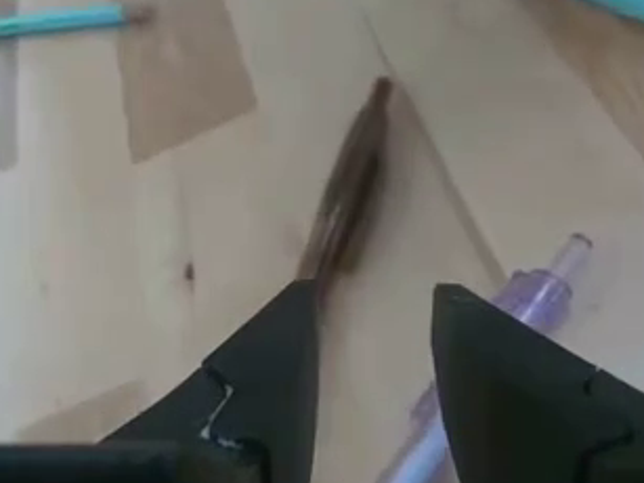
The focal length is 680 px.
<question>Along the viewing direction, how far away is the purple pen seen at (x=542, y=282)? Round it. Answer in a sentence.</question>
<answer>From the lens, the purple pen seen at (x=542, y=282) is about 6 inches away.</answer>
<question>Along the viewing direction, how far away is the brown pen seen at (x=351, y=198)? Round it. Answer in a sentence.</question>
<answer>From the lens, the brown pen seen at (x=351, y=198) is about 7 inches away.</answer>
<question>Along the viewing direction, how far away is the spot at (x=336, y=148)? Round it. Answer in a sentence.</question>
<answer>From the lens, the spot at (x=336, y=148) is about 8 inches away.</answer>
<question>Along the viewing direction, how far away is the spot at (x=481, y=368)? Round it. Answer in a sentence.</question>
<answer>From the lens, the spot at (x=481, y=368) is about 3 inches away.</answer>
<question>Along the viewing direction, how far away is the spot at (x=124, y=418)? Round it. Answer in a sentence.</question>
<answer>From the lens, the spot at (x=124, y=418) is about 7 inches away.</answer>
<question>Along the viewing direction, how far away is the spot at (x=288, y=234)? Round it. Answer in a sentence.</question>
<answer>From the lens, the spot at (x=288, y=234) is about 7 inches away.</answer>
